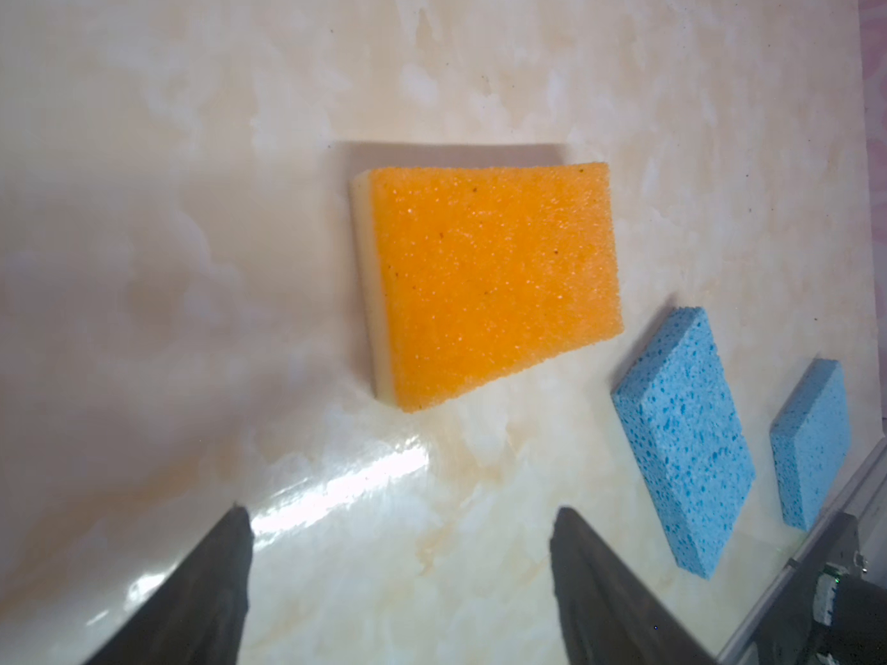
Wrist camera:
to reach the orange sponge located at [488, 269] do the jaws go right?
Yes.
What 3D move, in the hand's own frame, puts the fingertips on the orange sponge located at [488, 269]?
Right 33 millimetres, then up 26 millimetres, then forward 73 millimetres.
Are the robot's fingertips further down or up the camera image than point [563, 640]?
Up.
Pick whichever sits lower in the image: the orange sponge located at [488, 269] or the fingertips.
The fingertips.
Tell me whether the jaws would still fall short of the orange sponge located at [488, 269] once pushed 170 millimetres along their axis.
No.
